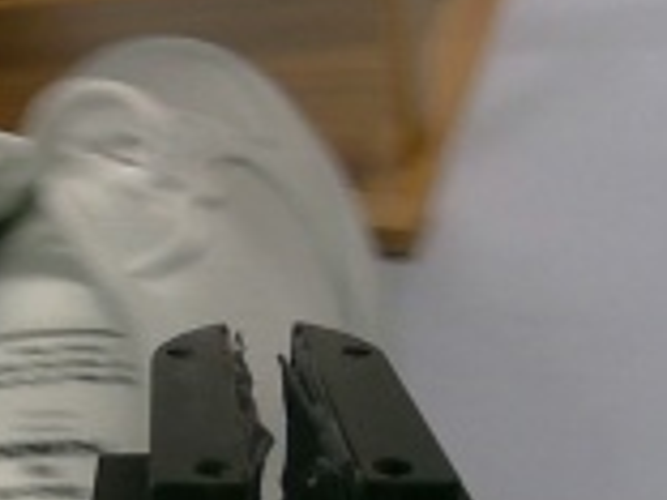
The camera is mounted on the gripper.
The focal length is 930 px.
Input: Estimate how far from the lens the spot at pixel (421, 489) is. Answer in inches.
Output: 3.0 in
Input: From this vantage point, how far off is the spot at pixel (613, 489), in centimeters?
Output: 21.7 cm
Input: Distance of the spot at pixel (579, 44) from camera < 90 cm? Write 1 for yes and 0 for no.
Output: 1
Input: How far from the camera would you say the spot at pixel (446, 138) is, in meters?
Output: 0.328 m
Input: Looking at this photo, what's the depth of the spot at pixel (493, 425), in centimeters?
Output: 23.6 cm
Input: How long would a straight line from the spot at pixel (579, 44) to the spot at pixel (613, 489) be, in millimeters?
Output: 205 mm
